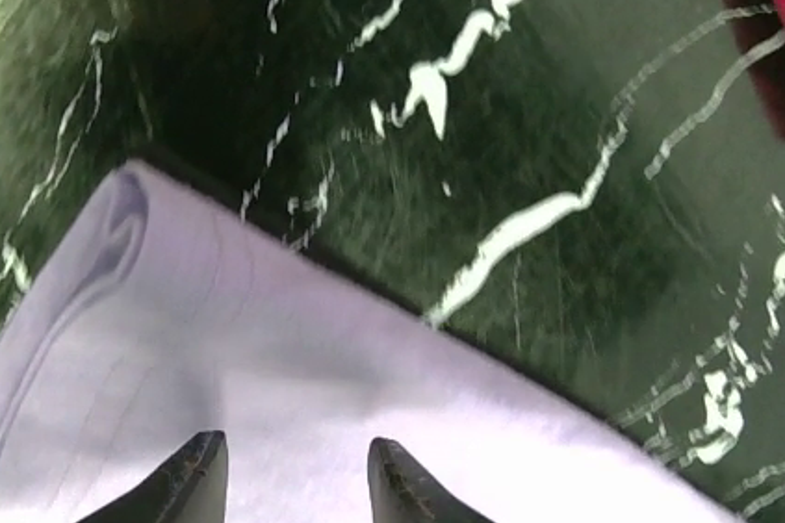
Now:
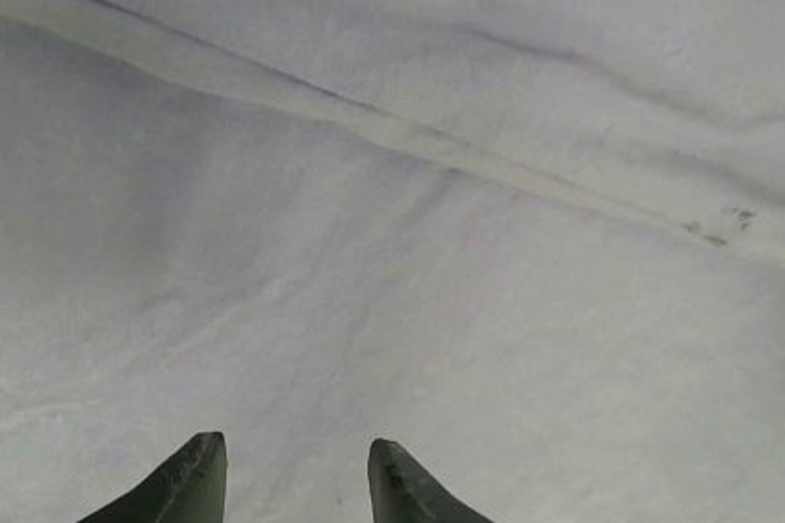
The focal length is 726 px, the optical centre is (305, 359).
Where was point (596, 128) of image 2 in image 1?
out of view
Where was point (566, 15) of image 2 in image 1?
out of view
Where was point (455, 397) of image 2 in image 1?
out of view
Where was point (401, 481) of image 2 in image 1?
on the gripper
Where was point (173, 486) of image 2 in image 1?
on the gripper
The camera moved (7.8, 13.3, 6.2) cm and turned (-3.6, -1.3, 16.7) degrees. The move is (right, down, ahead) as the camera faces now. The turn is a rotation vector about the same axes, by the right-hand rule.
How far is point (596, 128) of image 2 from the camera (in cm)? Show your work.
Same point in image 1: out of view, so can't triangulate
Depth by eye ≈ 20.4 cm
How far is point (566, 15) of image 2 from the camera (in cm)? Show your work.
Same point in image 1: out of view, so can't triangulate
Depth by eye ≈ 18.4 cm
